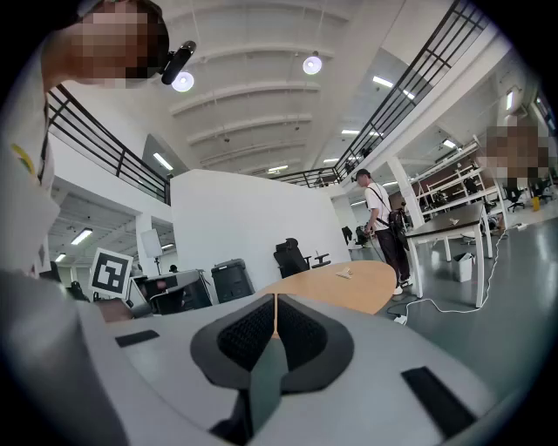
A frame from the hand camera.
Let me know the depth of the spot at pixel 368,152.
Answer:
From the viewpoint of this photo, the spot at pixel 368,152 is 4.65m away.
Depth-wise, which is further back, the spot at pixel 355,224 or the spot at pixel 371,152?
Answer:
Of the spot at pixel 355,224 and the spot at pixel 371,152, the more distant from the viewpoint is the spot at pixel 355,224.
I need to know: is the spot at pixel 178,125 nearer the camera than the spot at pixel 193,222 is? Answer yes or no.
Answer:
No
